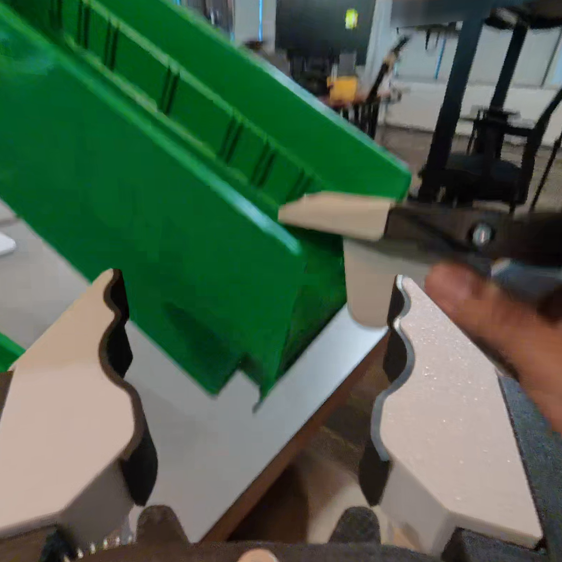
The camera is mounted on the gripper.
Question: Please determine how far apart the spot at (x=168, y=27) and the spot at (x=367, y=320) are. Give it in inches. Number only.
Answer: 7.2

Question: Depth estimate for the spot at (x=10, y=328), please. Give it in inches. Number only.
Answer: 14.5

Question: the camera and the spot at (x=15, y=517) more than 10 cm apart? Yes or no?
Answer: no

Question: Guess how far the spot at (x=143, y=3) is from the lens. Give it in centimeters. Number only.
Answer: 21.6

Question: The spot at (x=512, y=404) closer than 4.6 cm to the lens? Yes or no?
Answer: no

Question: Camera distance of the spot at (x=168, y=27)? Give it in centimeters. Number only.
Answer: 21.4

